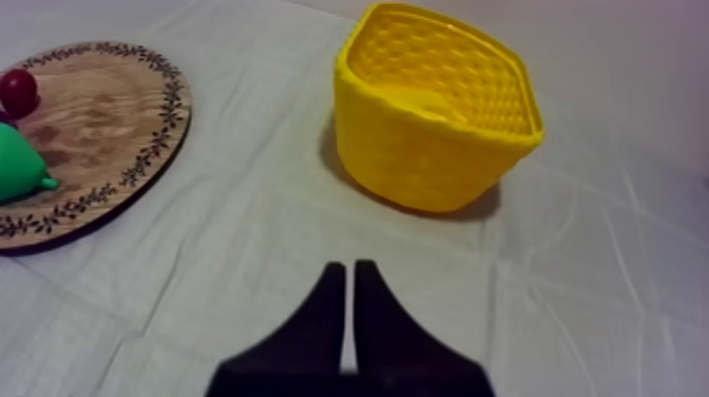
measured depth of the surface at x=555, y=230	40 cm
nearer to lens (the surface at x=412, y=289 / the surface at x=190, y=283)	The surface at x=190, y=283
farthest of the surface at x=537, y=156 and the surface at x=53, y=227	The surface at x=537, y=156
